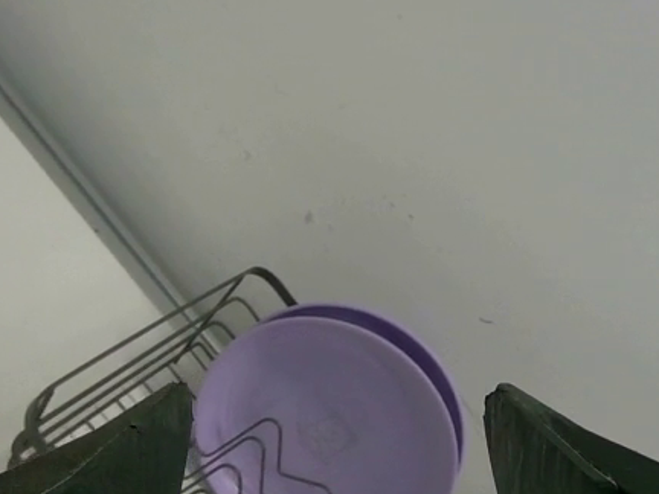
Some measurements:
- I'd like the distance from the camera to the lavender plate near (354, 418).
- about 17.6 in
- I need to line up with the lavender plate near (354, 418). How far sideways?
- right by 0.3 in
